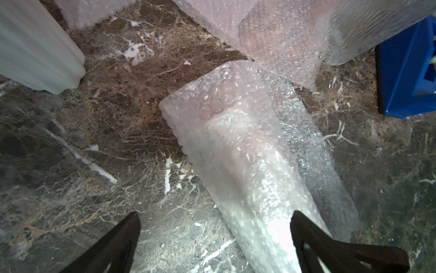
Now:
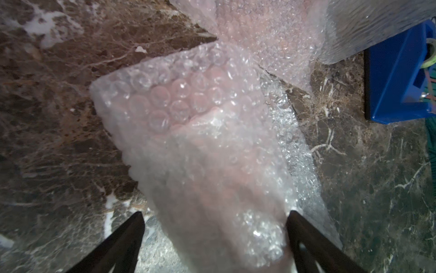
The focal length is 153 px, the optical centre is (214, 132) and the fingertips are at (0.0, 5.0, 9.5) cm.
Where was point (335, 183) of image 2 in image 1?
[347, 169]
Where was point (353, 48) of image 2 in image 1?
[356, 49]
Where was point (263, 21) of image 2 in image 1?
[275, 35]
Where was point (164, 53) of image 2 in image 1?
[201, 64]
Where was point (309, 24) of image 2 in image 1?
[315, 33]
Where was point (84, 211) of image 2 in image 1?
[153, 167]
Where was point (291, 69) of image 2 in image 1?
[298, 71]
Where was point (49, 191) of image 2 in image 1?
[135, 152]
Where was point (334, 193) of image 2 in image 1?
[346, 179]
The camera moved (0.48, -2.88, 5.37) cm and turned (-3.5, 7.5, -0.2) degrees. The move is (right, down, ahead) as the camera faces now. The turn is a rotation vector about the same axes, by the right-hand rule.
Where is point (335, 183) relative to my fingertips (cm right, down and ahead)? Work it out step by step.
In image 1: (347, 169)
Lens distortion: small
With the camera's turn undone = (347, 169) rotated by (3.5, -7.5, 0.2) degrees = (314, 157)
Parallax in y = 157 - 183 = -26 px
Pixels from centre = 157 - 132 = 25 px
Depth = (focal length * move down - pixels from centre * move ahead) / parallax = (153 * (-2.88) - 25 * 5.37) / (-26) = (-440.64 - 134.25) / (-26) = -574.89 / (-26) = 22.1 cm
Right of the camera ≈ 17.6 cm
Down from the camera ≈ 6.9 cm
Offset = (right, down, depth) - fingertips = (17.6, 6.9, 22.1) - (0.0, 5.0, 9.5) = (17.6, 1.9, 12.6) cm
Between the fingers? no
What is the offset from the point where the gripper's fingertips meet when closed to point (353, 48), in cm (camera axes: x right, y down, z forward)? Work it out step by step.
In image 1: (356, 49)
Lens distortion: small
With the camera's turn undone = (356, 49) rotated by (3.5, -7.5, 0.2) degrees = (327, 46)
Parallax in x = 327 - 353 = -26 px
Pixels from centre = 327 - 214 = 113 px
Depth = (focal length * move right - pixels from centre * move ahead) / parallax = (153 * 0.48 - 113 * 5.37) / (-26) = (73.44 - 606.81) / (-26) = -533.37 / (-26) = 20.5 cm
Right of the camera ≈ 18.9 cm
Down from the camera ≈ -10.6 cm
Offset = (right, down, depth) - fingertips = (18.9, -10.6, 20.5) - (0.0, 5.0, 9.5) = (18.9, -15.6, 11.0) cm
Between the fingers? no
